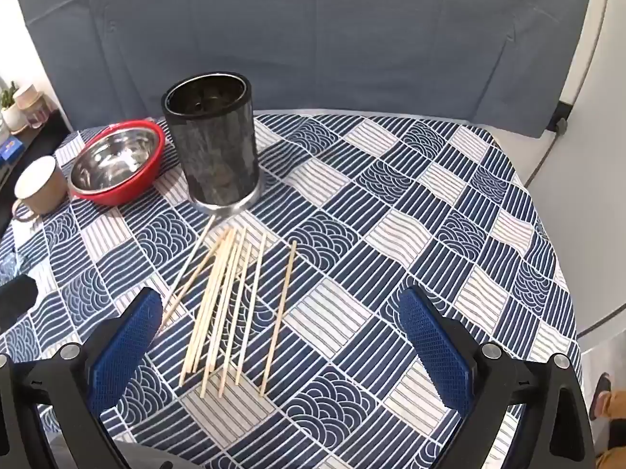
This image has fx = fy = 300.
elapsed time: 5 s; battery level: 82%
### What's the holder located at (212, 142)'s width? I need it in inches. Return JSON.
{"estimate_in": 3.7}

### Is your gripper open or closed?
My gripper is open.

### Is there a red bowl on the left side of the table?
Yes, there is a red bowl on the left side of the table.

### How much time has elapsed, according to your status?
5 seconds have elapsed.

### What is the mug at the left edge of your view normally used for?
Drinking hot beverages

